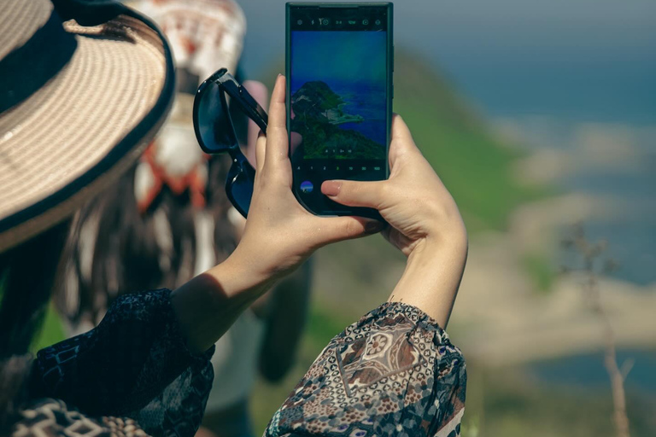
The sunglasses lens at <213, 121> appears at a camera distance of 96.4 centimetres.
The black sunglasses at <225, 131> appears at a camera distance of 97.0 centimetres.
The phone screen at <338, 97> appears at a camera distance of 93.6 centimetres.
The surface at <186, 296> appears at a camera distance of 94.3 centimetres.
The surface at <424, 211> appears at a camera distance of 89.0 centimetres.
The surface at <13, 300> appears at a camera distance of 81.0 centimetres.
